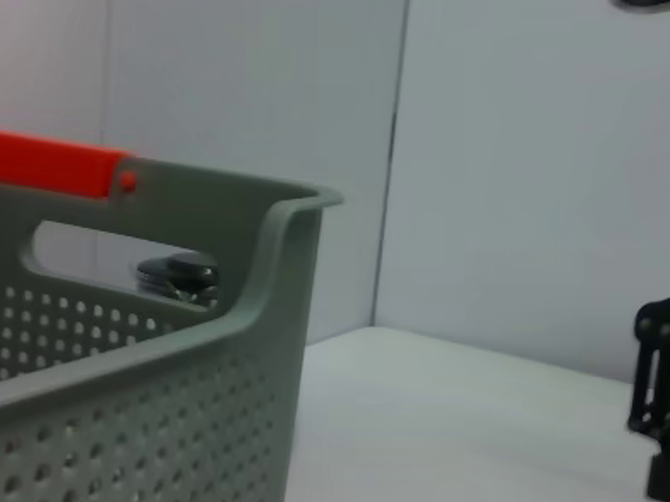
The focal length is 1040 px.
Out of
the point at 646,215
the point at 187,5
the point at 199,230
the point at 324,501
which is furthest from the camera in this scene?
the point at 646,215

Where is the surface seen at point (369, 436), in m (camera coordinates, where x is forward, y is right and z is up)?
(0.706, 0.023, -0.126)

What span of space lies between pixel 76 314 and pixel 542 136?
54.3 centimetres

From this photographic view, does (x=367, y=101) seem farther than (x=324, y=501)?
Yes

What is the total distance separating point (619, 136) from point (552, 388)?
223mm

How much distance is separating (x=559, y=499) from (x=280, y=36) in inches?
15.50

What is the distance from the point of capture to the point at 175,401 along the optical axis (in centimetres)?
32.0

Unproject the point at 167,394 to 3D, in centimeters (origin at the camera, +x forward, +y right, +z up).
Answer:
(31.5, -5.1, -4.3)

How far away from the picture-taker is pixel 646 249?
2.951ft

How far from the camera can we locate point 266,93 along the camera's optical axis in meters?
0.792

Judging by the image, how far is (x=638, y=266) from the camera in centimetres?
90.5

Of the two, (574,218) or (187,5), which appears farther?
(574,218)

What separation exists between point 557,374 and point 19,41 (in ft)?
1.784

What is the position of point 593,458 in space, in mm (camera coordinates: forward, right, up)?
(713, 176, -142)

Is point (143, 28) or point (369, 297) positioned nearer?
point (143, 28)

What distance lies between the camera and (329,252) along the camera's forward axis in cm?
92.3

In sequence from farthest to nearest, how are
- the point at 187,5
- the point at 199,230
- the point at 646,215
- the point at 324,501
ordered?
the point at 646,215, the point at 187,5, the point at 324,501, the point at 199,230

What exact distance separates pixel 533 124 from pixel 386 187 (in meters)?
0.154

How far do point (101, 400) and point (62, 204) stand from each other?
224 millimetres

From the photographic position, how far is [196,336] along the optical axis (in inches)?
12.39

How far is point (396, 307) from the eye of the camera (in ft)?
3.308

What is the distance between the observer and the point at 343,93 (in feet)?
2.912

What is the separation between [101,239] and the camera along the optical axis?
675 mm
